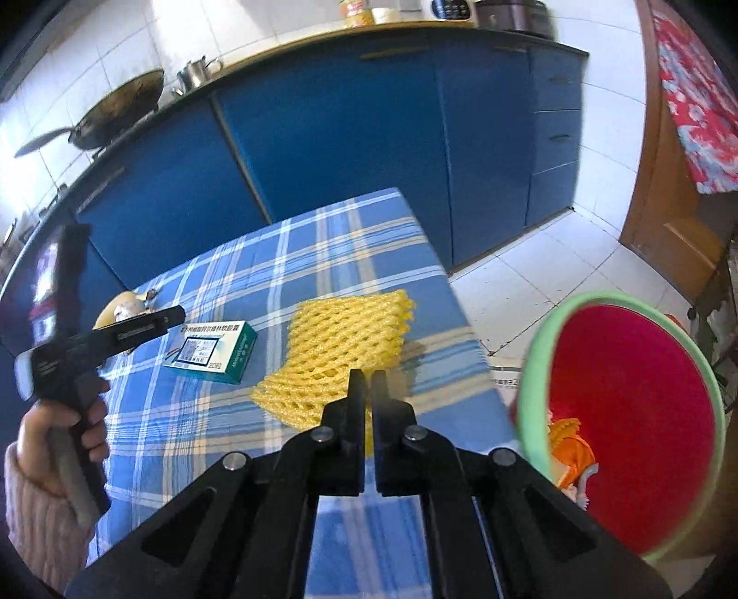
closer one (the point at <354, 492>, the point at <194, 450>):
point at <354, 492>
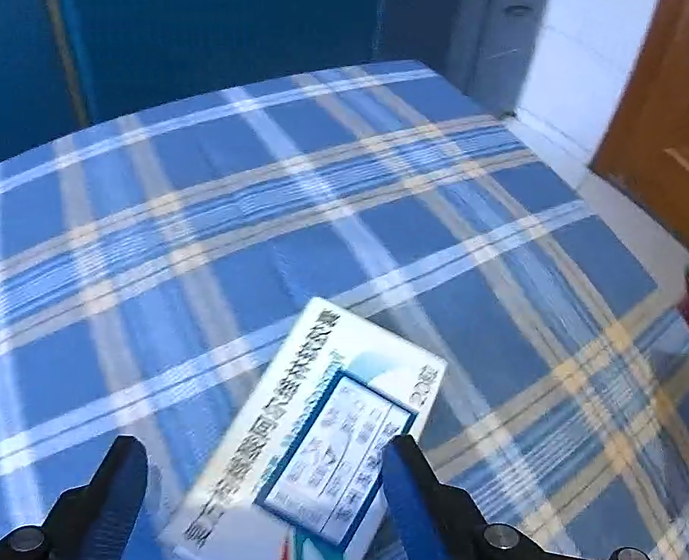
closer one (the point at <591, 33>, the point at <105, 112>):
point at <105, 112>
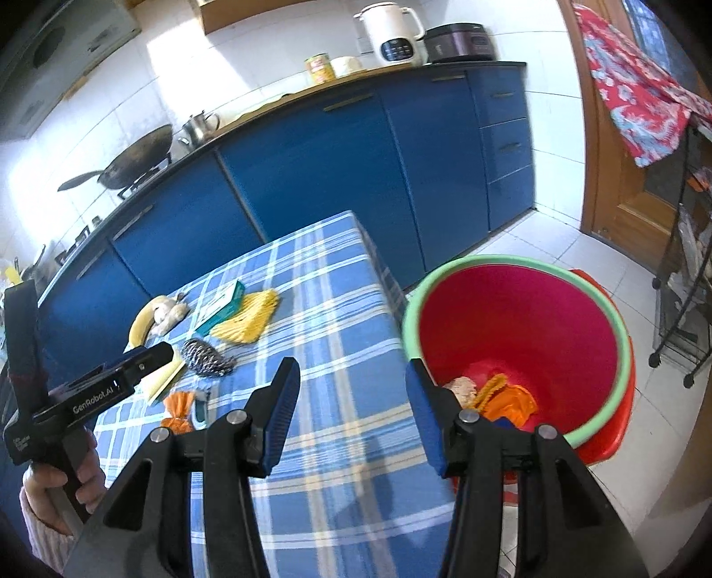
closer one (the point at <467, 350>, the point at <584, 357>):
point at <584, 357>
